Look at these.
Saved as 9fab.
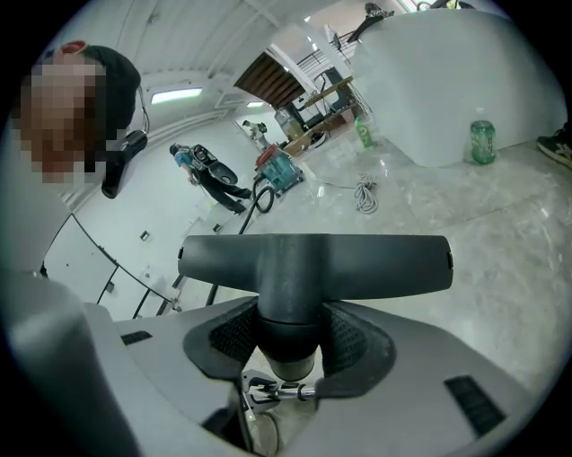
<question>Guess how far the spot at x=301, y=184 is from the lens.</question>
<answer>Roughly 1.22 meters from the viewpoint.</answer>
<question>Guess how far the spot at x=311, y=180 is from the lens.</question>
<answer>Estimated at 1.14 meters.</answer>
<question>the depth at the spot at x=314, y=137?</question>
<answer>I'd estimate 2.25 meters.</answer>
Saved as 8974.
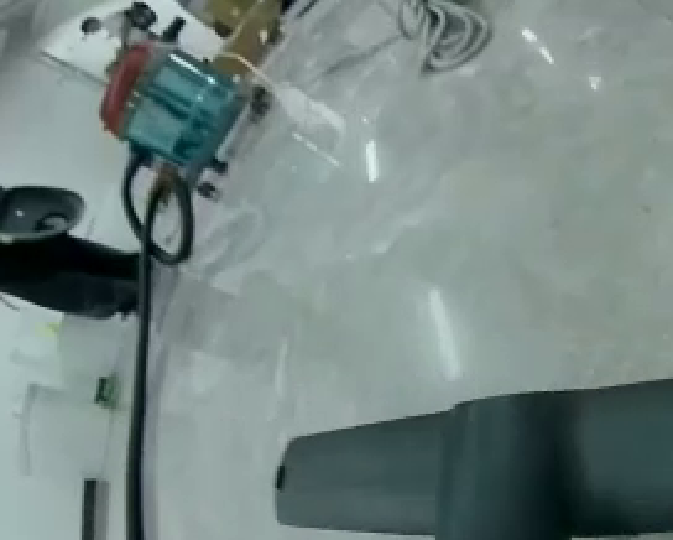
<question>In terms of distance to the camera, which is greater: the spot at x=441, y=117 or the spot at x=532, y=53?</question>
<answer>The spot at x=441, y=117, by depth.</answer>
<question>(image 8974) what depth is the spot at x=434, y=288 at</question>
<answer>Looks like 0.24 meters.</answer>
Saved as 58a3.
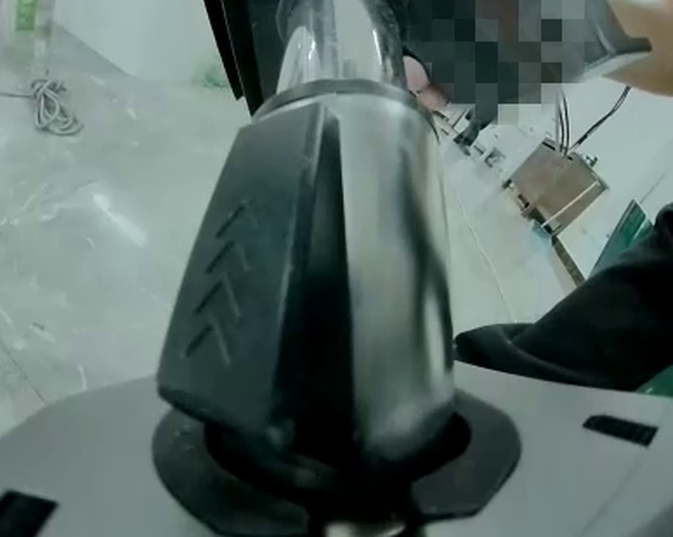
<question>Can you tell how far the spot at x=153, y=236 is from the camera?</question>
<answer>Depth: 0.34 meters.</answer>
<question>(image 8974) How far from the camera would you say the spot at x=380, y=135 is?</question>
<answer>0.42 meters or so.</answer>
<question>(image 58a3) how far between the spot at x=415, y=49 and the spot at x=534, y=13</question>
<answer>The distance is about 0.08 meters.</answer>
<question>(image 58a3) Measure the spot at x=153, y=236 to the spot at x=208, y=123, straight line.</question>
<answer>0.39 meters</answer>
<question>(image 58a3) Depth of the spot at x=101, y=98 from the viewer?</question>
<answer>It's about 0.40 meters away.</answer>
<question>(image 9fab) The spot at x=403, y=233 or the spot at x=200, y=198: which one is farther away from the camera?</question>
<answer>The spot at x=200, y=198, I'd say.</answer>
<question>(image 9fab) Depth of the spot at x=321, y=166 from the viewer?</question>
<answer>Depth: 1.21 meters.</answer>
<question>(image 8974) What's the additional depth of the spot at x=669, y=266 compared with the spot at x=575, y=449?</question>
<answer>I'd say 0.05 meters.</answer>
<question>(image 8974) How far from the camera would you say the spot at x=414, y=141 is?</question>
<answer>It's 0.35 meters away.</answer>
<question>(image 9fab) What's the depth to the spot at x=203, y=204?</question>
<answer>Close to 2.54 meters.</answer>
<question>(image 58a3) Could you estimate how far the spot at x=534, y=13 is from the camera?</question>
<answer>Depth: 0.08 meters.</answer>
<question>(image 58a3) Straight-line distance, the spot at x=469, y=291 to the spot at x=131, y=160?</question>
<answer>Straight line: 0.86 meters.</answer>
